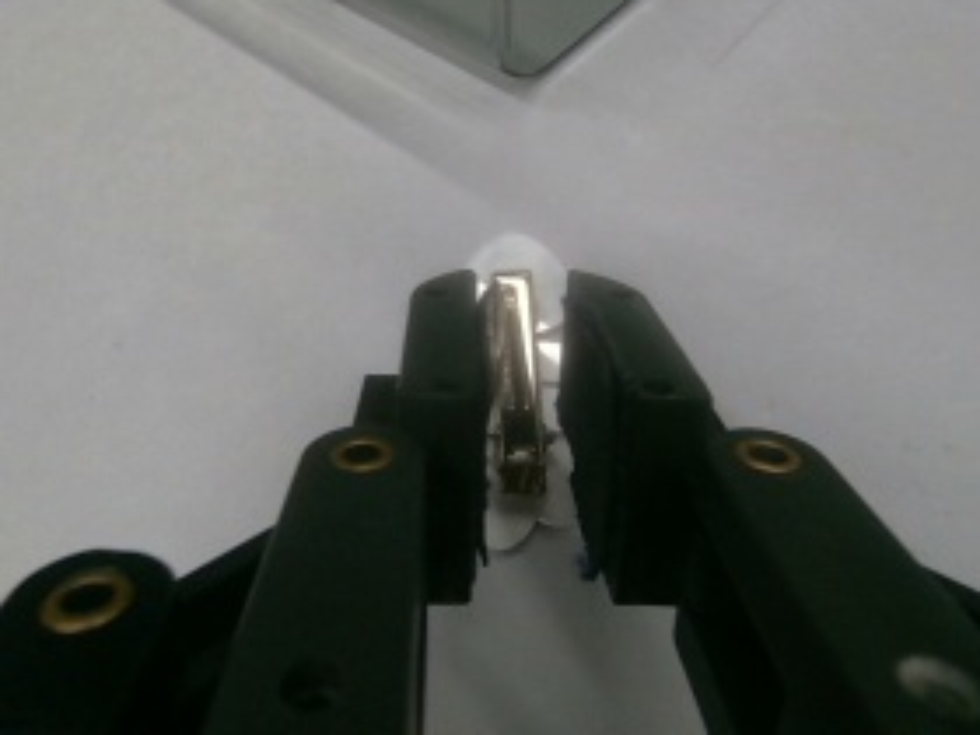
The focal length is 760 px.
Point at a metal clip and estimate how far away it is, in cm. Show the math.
Location: (516, 428)
Endpoints: (503, 276), (525, 492)
Size in pixels = sqrt((525 - 503)^2 + (492 - 276)^2) = 217 px
True size: about 3.0 cm
Depth = focal length * true size / size in pixels = 760 * 3.0 / 217 = 10.5 cm
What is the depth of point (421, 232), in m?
0.144
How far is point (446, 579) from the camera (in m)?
0.074
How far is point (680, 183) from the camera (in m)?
0.146
